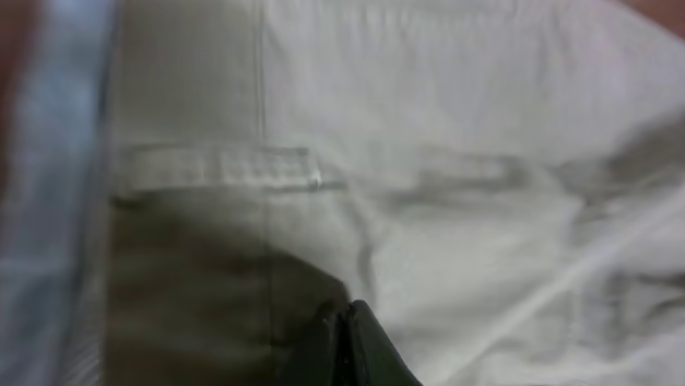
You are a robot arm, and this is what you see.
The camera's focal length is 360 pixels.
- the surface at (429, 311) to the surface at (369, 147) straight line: 59 mm
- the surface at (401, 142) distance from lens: 134 mm
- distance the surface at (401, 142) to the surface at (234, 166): 61 mm
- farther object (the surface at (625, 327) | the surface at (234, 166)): the surface at (625, 327)
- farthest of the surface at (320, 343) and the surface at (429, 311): the surface at (429, 311)
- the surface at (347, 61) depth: 132 mm
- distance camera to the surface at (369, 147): 128 mm
